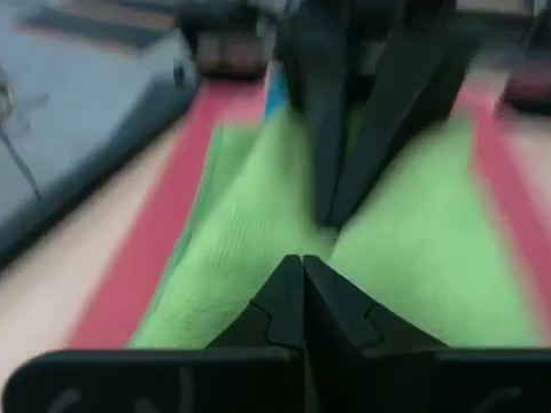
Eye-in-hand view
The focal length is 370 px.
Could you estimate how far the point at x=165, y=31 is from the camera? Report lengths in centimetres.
I'd say 287.0 centimetres.
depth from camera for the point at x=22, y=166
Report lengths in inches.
Its depth is about 70.9 inches.
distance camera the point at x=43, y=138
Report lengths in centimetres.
The point at x=43, y=138 sits about 196.7 centimetres away.
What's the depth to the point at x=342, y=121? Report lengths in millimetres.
I'd estimate 134 millimetres.
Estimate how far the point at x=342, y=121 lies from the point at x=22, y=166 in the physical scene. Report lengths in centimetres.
approx 210.6 centimetres
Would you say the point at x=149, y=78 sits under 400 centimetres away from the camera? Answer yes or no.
yes
